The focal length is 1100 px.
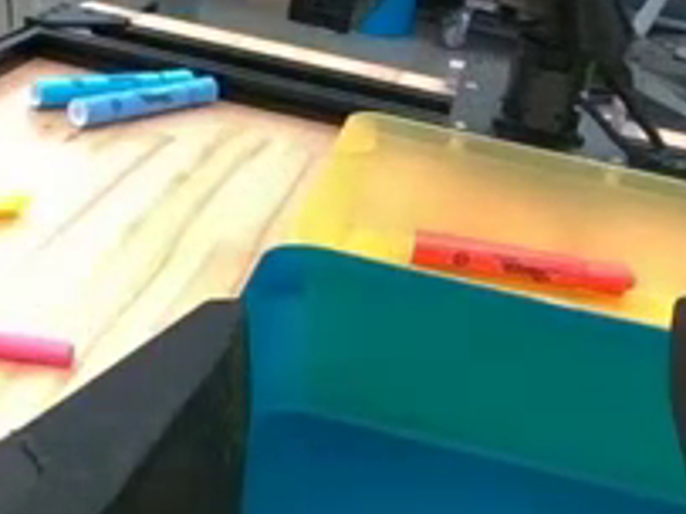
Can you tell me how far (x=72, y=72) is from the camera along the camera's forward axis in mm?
769

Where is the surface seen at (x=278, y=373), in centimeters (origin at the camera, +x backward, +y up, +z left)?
(-42.1, -4.3, 2.4)

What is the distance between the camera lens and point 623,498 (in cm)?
42.2

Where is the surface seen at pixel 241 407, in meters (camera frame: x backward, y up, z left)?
(-0.101, -0.013, 0.009)

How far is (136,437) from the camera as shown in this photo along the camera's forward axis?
0.075 m

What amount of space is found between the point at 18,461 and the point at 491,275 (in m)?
0.522

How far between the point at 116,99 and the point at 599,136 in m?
0.346

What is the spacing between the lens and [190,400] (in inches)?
3.25

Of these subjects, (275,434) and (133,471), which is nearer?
(133,471)

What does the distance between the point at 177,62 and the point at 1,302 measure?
0.364 metres

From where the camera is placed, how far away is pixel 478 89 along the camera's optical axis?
0.795 m

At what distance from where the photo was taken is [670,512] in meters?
0.421

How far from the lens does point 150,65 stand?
2.593 ft

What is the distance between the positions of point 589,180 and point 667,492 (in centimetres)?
22.7

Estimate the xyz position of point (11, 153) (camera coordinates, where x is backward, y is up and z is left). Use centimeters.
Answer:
(-62.0, 5.9, 18.7)

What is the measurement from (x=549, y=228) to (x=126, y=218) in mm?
232

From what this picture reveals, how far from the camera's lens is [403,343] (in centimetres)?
41.6

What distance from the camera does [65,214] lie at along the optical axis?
1.857 feet
